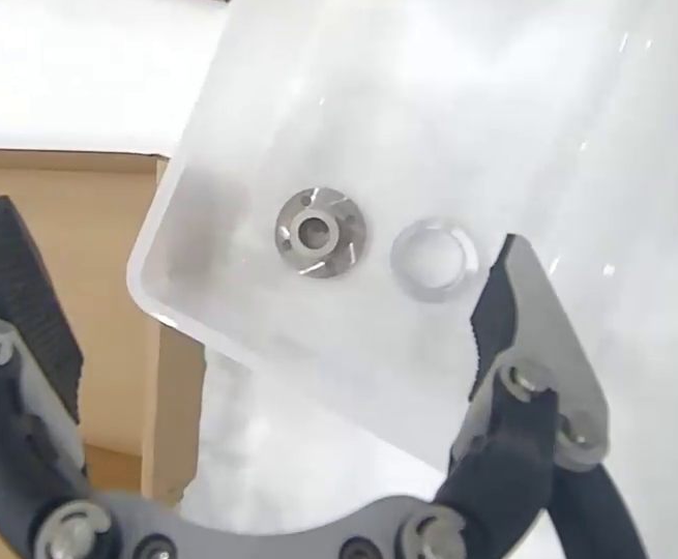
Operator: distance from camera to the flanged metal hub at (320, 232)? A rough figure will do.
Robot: 30 centimeters
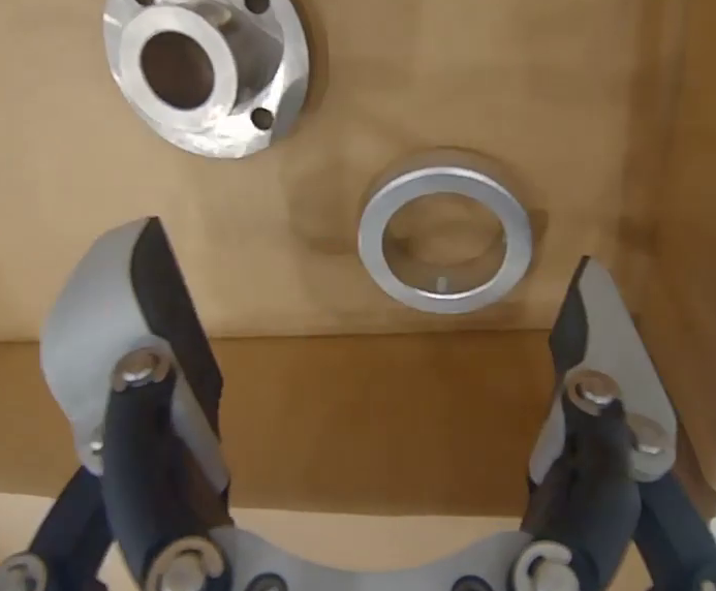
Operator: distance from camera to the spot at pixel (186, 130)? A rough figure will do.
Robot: 13 centimeters
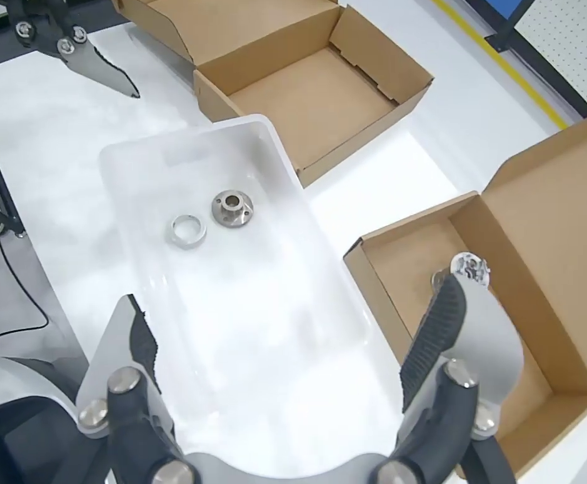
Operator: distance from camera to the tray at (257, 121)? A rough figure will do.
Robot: 37 centimeters
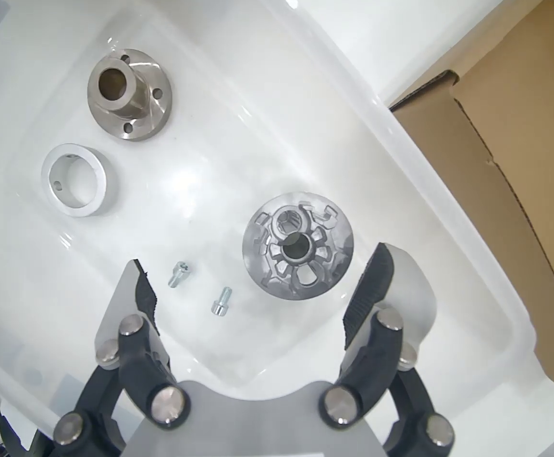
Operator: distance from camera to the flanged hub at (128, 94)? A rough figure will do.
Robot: 14 centimeters
